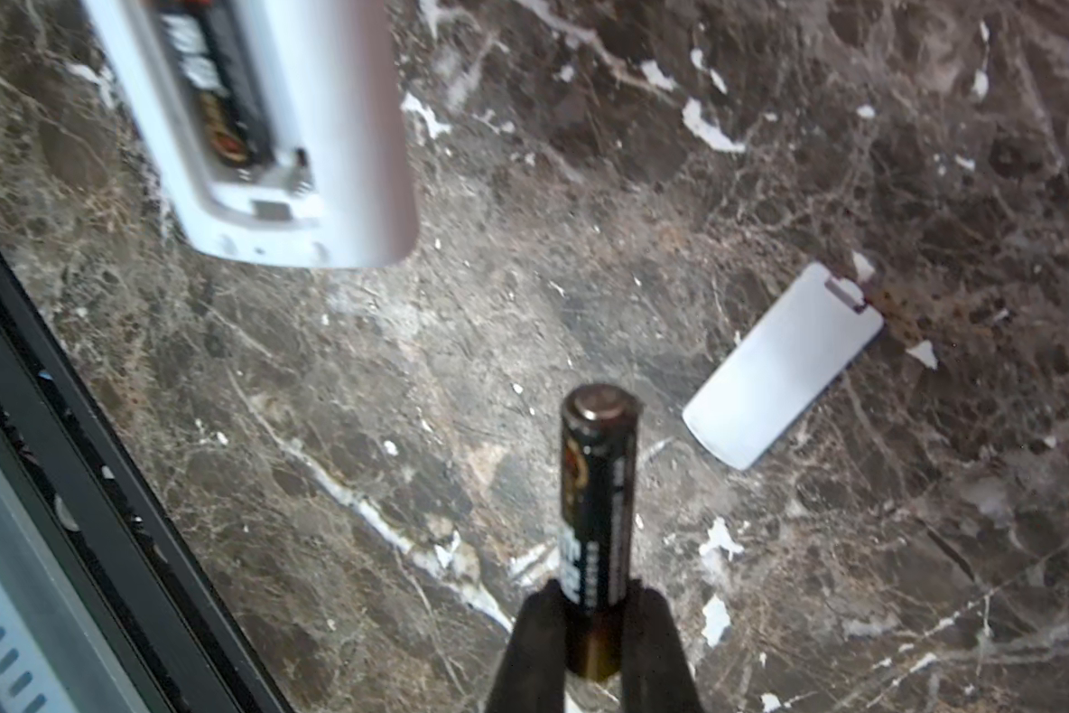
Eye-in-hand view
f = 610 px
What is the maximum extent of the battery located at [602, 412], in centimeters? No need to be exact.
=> 4 cm
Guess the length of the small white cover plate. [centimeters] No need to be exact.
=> 6 cm
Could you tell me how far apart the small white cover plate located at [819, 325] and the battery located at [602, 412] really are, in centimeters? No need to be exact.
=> 11 cm
